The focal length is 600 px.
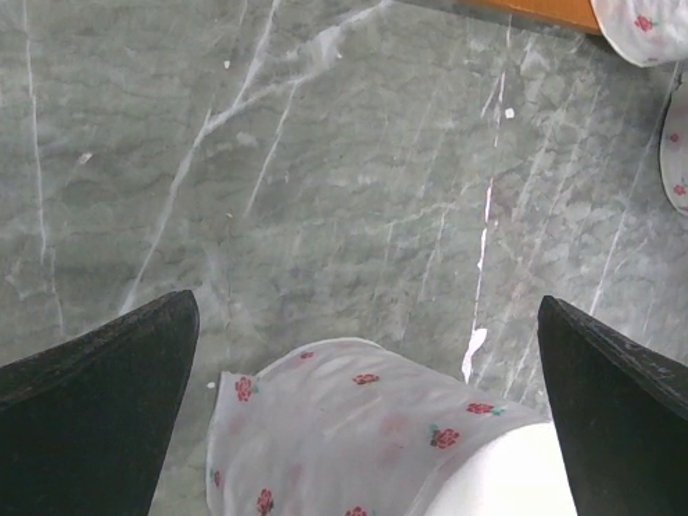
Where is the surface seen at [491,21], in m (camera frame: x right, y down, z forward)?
(0.078, -0.124, 0.306)

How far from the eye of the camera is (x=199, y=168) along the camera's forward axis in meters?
0.230

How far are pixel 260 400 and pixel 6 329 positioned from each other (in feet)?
0.298

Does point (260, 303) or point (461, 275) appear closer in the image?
point (260, 303)

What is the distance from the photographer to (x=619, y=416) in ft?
0.311

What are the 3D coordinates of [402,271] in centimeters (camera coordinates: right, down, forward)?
(3.0, 0.6, 29.5)

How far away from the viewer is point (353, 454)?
0.632 ft

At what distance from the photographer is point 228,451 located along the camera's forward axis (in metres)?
0.240

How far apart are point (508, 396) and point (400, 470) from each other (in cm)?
19.7

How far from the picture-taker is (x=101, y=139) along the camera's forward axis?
210 mm

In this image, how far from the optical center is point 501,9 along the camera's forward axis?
0.281 m

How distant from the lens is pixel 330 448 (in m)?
0.200

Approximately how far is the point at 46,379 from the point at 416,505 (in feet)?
0.359

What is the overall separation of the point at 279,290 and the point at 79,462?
6.32 inches

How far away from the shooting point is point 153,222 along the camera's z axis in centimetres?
22.3

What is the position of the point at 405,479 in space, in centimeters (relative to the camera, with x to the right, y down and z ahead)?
(1.8, 6.4, 17.4)

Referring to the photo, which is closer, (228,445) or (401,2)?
(228,445)

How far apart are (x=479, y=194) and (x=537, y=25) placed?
104mm

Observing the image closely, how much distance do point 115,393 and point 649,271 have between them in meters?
0.421

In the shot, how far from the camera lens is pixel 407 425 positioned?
192 millimetres

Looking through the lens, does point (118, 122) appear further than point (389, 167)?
No

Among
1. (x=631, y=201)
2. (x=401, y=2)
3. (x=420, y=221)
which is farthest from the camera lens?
(x=631, y=201)

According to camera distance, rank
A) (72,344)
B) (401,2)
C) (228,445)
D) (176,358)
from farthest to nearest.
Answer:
(401,2)
(228,445)
(176,358)
(72,344)
